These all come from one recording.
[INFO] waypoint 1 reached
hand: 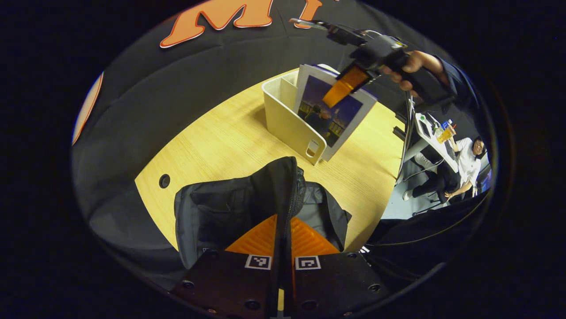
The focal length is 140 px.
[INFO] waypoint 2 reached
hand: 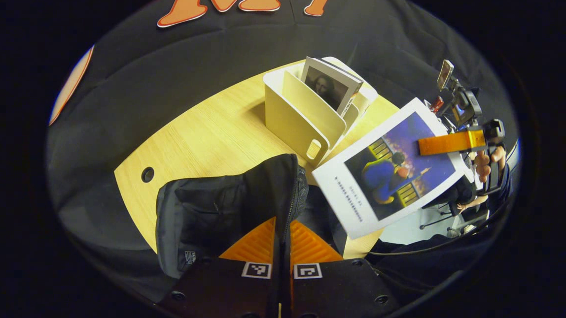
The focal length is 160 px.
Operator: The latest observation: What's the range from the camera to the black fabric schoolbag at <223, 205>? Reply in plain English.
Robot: Roughly 0.323 metres from the viewpoint.
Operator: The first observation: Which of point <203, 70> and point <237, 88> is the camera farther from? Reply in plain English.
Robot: It would be point <237, 88>.
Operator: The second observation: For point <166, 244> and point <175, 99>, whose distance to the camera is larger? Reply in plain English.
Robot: It would be point <175, 99>.
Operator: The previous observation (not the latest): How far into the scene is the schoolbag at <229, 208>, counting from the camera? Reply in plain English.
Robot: Around 0.318 metres.
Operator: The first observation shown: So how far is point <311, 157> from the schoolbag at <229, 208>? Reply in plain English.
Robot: I'd say 0.282 metres.
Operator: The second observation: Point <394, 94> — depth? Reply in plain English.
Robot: It's roughly 0.986 metres from the lens.
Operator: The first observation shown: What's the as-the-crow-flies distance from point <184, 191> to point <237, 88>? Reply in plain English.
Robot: 0.517 metres or so.
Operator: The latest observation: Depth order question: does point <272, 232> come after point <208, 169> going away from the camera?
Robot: no
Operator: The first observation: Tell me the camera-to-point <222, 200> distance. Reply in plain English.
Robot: Depth: 0.323 metres.
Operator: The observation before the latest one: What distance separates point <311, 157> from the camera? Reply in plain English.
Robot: 0.424 metres, roughly.
